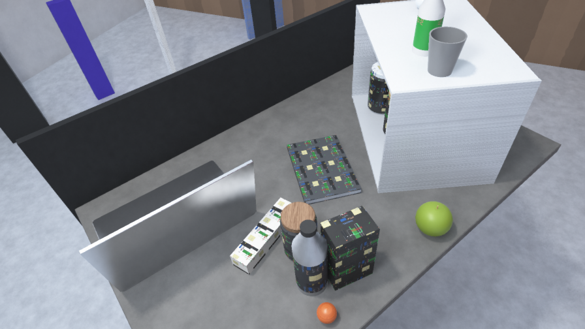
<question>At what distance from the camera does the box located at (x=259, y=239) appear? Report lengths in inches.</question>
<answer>34</answer>
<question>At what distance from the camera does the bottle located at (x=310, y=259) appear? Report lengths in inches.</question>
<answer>27</answer>
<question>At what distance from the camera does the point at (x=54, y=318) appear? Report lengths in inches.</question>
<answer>69</answer>
